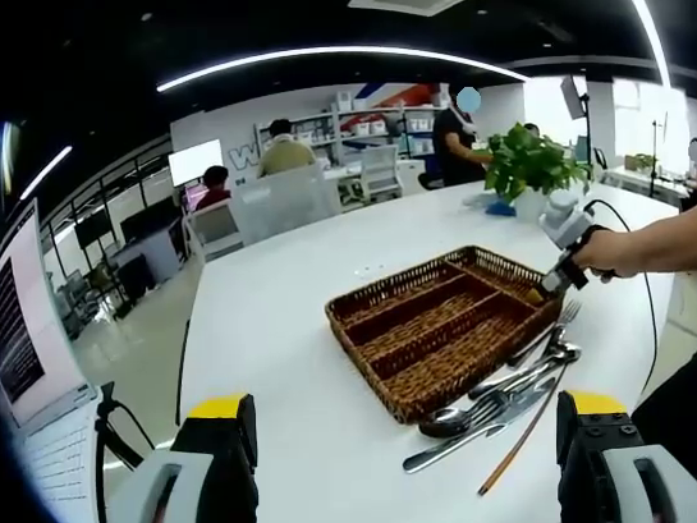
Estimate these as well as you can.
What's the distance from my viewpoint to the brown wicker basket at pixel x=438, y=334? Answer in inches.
14 in
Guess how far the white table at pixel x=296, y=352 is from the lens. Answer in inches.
17 in
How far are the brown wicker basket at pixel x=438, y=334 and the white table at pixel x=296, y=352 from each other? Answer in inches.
9 in
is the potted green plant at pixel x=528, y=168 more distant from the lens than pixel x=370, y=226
no
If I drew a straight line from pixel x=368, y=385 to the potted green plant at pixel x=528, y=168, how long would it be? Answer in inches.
29 in
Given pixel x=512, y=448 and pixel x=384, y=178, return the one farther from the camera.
pixel x=384, y=178
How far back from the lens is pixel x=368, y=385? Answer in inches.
13 in
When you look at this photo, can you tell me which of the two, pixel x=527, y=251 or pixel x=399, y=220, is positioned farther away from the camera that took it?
pixel x=399, y=220
